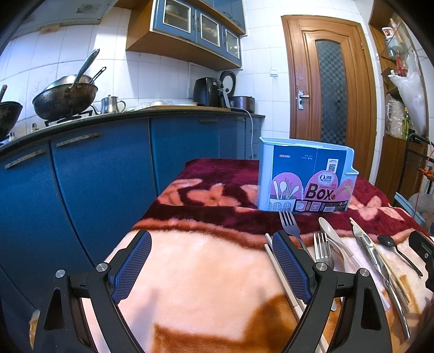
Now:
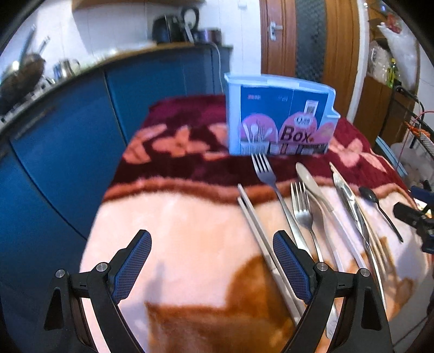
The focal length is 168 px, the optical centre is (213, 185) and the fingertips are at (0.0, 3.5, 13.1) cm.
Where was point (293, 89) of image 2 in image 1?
[317, 148]
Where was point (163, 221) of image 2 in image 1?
[190, 257]
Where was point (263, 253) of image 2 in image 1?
[287, 292]
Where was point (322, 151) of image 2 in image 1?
[343, 209]
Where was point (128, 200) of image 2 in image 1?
[158, 233]
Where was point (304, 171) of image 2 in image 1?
[326, 223]
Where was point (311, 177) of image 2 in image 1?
[333, 229]
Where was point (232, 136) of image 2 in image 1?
[262, 193]
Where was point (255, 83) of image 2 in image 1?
[286, 143]
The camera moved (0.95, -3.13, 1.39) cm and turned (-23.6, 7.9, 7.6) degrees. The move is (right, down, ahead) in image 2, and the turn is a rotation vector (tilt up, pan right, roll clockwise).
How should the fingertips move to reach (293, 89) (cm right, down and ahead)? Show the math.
In image 1: (317, 148)
Lens distortion: too large to triangulate
Estimated depth ≈ 16.0 cm
Right of the camera ≈ 9.6 cm
Down from the camera ≈ -11.6 cm
From the fingertips = (right, down, depth) - fingertips = (9.6, -11.6, 16.0) - (0.0, 3.5, 13.1) = (9.6, -15.1, 2.9) cm
If I closed now, would that point be between the fingertips? no
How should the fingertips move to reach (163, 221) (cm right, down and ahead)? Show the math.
In image 1: (190, 257)
Lens distortion: too large to triangulate
Estimated depth ≈ 17.4 cm
Right of the camera ≈ -5.4 cm
Down from the camera ≈ 3.9 cm
From the fingertips = (right, down, depth) - fingertips = (-5.4, 3.9, 17.4) - (0.0, 3.5, 13.1) = (-5.4, 0.4, 4.3) cm
If I closed now, would that point be between the fingertips? no
